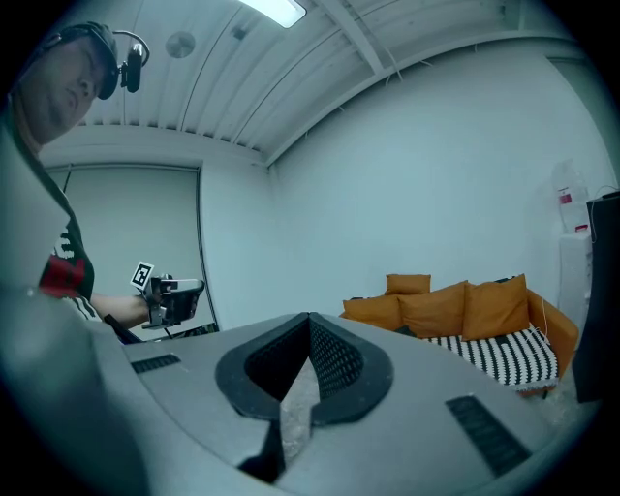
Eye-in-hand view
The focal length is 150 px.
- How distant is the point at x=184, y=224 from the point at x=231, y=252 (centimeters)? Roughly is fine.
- 58 cm
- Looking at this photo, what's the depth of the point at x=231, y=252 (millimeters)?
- 1394 mm
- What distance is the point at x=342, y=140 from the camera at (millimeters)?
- 1297 mm
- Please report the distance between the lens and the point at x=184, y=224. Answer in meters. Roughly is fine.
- 1.20 m
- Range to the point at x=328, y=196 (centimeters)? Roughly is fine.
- 144 cm
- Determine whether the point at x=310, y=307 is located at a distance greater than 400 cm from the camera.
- No
